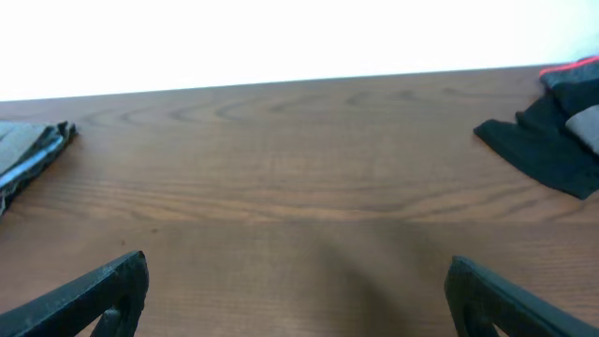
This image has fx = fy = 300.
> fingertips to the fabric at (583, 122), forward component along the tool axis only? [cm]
About 28.4 cm, forward only.
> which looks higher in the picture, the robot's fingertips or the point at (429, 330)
In the picture, the robot's fingertips appear higher than the point at (429, 330).
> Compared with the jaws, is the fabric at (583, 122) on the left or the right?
Looks like right.
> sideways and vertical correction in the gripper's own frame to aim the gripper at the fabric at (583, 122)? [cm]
It's 34.4 cm right and 3.0 cm down.
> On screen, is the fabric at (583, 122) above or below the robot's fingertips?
The fabric at (583, 122) appears above the robot's fingertips in the photo.
